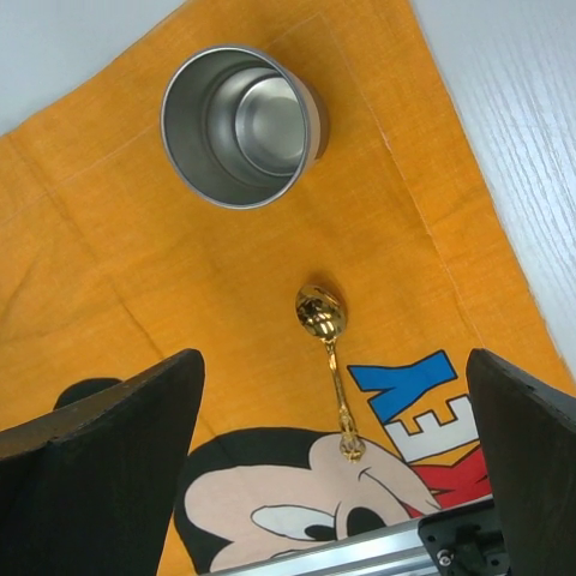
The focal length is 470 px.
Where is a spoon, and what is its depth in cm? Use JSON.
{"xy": [319, 312], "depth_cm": 32.4}
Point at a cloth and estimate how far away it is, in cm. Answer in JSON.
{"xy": [101, 269], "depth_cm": 36.2}
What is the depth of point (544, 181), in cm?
29.4
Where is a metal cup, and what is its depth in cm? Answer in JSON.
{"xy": [243, 120], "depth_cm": 30.2}
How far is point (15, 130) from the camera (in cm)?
33.4
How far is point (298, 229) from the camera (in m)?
0.327
